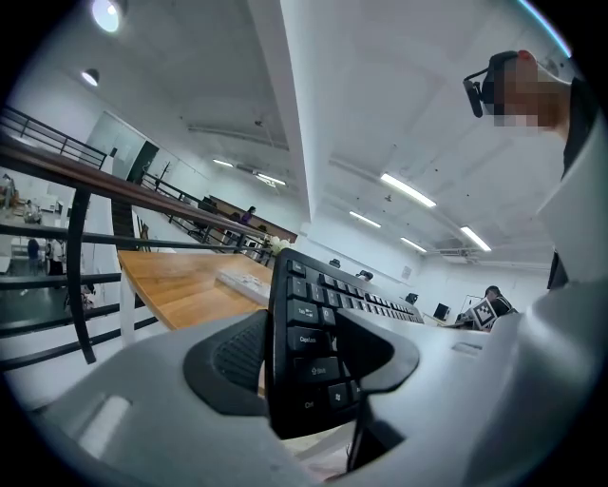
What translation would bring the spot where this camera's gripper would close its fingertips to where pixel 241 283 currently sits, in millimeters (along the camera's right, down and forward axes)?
(-285, 141, 494)

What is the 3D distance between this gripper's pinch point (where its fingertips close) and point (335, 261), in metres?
6.07

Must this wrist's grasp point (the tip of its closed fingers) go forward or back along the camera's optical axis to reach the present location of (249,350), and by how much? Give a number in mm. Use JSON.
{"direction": "back", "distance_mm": 33}

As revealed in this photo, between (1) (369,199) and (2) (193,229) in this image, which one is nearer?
(2) (193,229)

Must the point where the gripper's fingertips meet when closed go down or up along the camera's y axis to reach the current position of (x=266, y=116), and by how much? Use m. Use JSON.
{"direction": "up", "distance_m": 2.996}

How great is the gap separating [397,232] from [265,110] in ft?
20.62

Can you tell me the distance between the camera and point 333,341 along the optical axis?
0.10 meters

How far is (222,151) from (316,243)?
226.61 inches

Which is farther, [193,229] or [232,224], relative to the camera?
[193,229]

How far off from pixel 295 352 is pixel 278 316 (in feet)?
0.10

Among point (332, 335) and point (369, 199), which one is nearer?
point (332, 335)

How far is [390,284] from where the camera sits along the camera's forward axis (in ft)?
18.64

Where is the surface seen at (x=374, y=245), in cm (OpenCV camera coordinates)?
(315.9, 21.8, 591.4)

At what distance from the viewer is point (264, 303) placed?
0.59 m

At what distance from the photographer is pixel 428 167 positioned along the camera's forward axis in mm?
2268

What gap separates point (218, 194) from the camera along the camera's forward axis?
6.35 meters

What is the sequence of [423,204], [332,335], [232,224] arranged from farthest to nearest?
[423,204]
[232,224]
[332,335]

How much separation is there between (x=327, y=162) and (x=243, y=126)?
2.63 metres

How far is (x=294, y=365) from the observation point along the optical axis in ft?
0.28

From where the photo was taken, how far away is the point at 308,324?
107mm

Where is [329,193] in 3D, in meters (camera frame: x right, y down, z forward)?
(1.044, -1.898, 5.514)

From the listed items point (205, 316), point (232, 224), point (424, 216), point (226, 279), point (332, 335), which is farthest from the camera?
point (424, 216)

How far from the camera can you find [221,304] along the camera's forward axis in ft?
1.44

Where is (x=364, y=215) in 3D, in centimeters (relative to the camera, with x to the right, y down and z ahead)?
(247.6, -103.3, 547.8)

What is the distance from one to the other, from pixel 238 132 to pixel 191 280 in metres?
4.92

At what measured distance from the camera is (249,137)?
143.99 inches

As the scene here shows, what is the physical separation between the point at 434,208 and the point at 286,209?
5.46 meters
